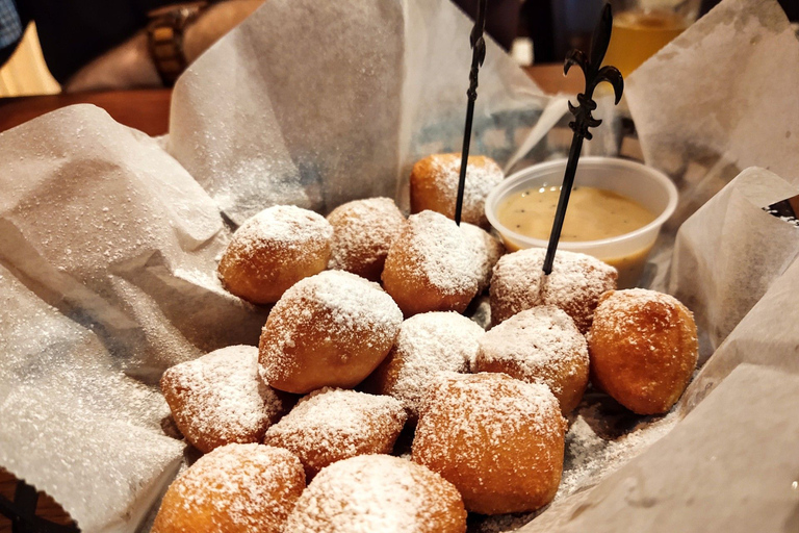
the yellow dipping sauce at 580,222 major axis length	0.060 metres
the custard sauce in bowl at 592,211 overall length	0.073 metres
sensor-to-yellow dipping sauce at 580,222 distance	0.305 metres
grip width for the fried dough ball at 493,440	0.042 metres
